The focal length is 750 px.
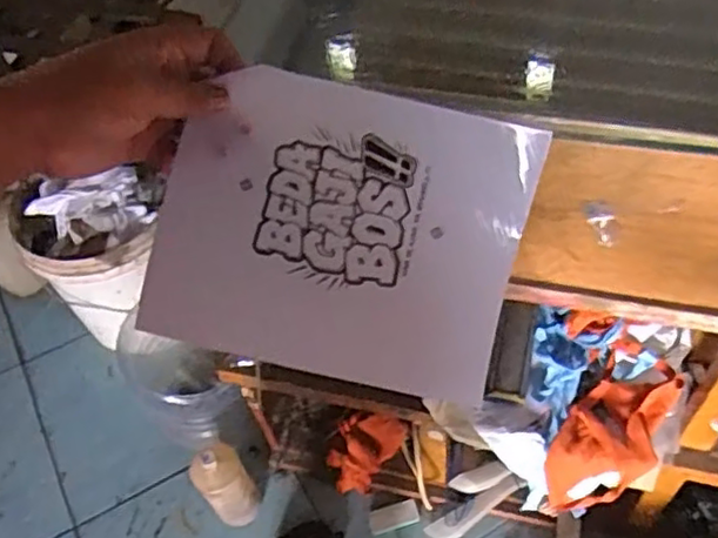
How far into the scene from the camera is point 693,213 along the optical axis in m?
0.60

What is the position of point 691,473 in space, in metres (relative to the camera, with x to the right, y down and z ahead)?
(0.458, 0.282, 1.018)

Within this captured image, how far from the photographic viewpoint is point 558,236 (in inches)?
26.51

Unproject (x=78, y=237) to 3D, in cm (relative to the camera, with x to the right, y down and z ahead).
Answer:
(-50.3, -5.6, 136.5)

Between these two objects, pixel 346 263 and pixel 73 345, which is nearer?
pixel 346 263

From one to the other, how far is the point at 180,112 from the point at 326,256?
11.3 centimetres

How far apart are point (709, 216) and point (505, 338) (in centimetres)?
48.2

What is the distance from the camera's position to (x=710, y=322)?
0.70 m

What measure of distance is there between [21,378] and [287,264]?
1.35 m

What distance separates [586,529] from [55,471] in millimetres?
1001

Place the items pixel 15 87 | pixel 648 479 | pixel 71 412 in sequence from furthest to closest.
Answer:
pixel 71 412, pixel 648 479, pixel 15 87

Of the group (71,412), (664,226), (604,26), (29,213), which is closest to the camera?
(664,226)

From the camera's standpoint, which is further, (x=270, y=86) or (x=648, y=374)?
(x=648, y=374)

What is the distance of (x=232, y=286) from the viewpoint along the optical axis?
419 mm

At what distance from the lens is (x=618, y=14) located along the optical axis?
814 mm

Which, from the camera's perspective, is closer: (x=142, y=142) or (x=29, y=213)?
(x=142, y=142)

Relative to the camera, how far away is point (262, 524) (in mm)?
1398

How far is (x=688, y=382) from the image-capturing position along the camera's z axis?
975 millimetres

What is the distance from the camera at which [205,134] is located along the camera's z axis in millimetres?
423

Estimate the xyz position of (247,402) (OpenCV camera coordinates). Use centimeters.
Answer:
(-18.7, 22.3, 126.4)

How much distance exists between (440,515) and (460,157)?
1062 mm

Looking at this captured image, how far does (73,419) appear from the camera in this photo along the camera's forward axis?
1526 mm

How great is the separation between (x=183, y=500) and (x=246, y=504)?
171 mm
